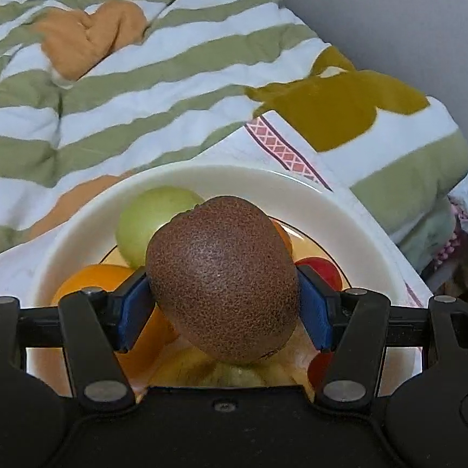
(1) If the arm must stay on the far side of the large orange at <136, 364> from the kiwi at <220, 268>, which side of the large orange at <136, 364> should it be on, right or left?
Solution: left
(2) If a pointer moved straight across the picture from left to right, would it pass the kiwi at <220, 268> before the large orange at <136, 364>?
Solution: no
